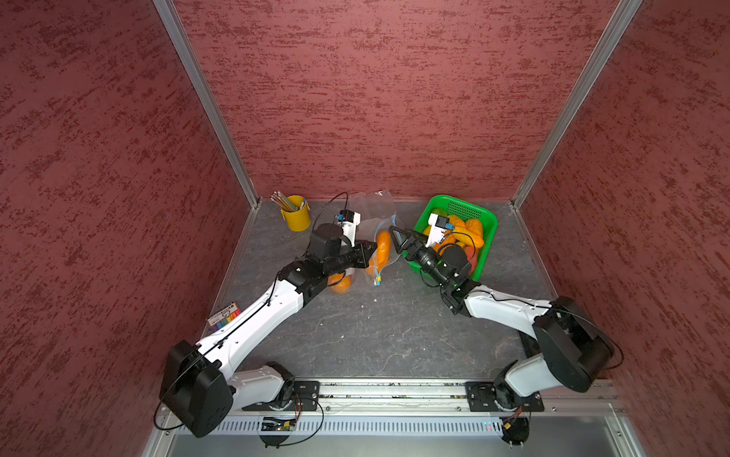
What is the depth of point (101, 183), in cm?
56.7
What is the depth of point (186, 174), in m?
0.823
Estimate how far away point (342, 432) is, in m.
0.710
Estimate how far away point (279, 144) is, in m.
1.041
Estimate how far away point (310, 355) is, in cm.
82.5
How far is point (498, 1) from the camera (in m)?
0.707
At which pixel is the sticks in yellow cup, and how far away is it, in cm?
(276, 196), 99.8 cm
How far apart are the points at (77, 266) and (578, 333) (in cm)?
92.8
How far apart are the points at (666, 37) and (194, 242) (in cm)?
134.7
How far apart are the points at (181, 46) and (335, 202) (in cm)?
72.1
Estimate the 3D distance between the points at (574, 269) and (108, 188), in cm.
129.7
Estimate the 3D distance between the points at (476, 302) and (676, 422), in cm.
52.3
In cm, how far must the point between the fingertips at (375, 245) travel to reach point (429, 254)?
14.9
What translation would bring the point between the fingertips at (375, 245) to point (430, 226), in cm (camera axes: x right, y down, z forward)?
14.3, -5.1, -4.3
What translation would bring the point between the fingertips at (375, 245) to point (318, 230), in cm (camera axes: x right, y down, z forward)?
-12.2, -4.3, -18.3
